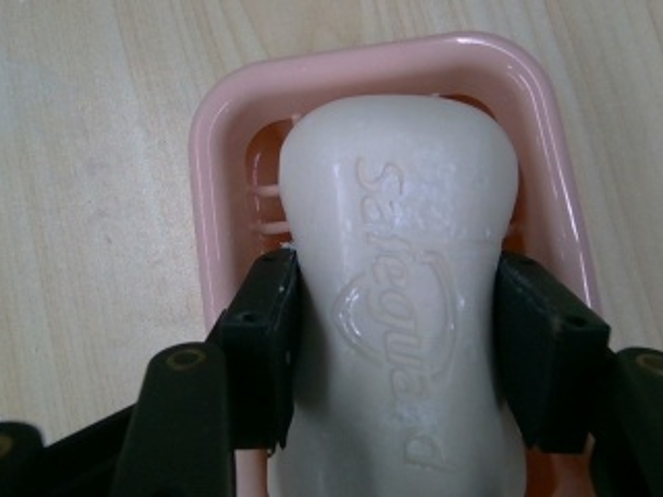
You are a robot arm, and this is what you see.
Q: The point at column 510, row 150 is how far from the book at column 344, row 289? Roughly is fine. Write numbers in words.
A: not visible
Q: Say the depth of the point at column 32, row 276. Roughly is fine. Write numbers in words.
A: one hundred thirty-four millimetres
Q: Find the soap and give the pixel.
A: column 396, row 311
